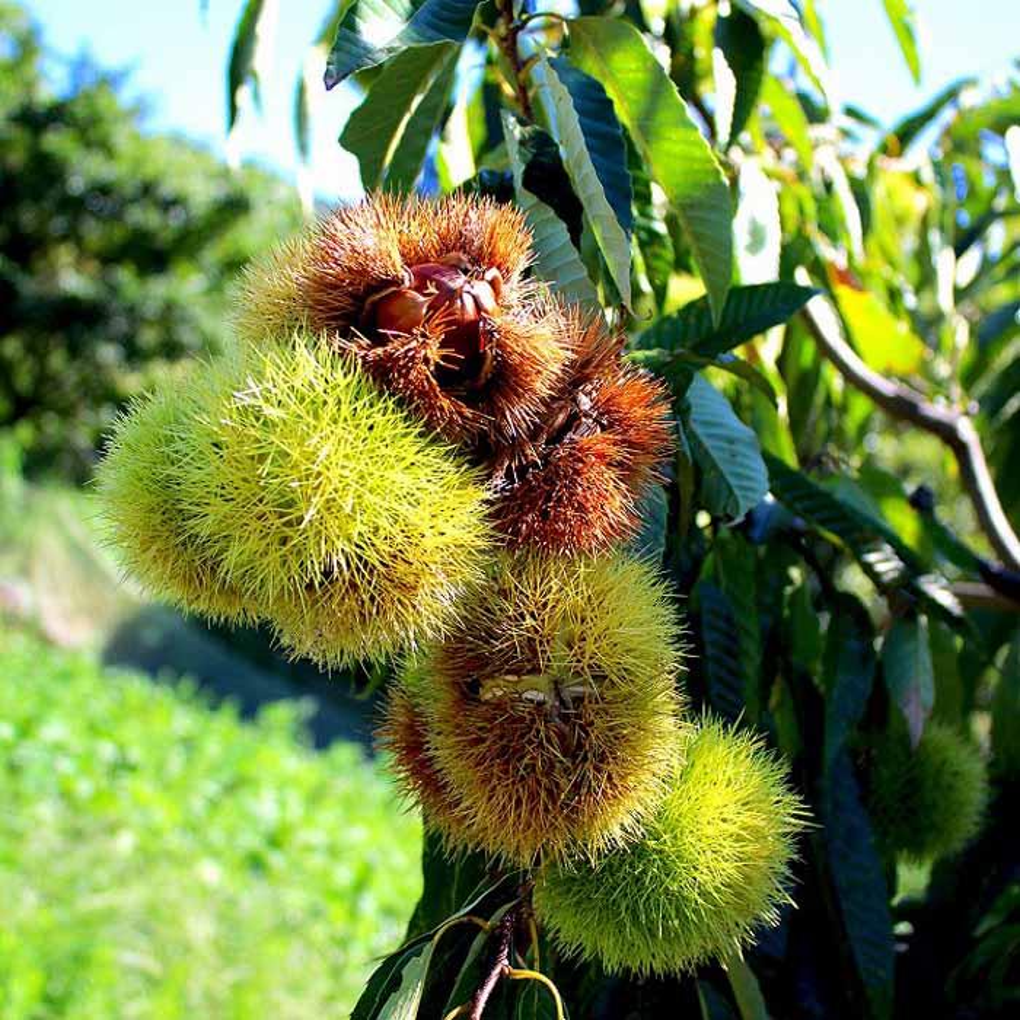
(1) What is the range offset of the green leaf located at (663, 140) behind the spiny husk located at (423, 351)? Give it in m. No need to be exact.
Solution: 0.08
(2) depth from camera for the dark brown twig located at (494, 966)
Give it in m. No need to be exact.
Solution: 0.47
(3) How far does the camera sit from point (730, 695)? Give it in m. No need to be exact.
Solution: 0.56
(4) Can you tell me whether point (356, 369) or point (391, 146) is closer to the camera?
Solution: point (356, 369)
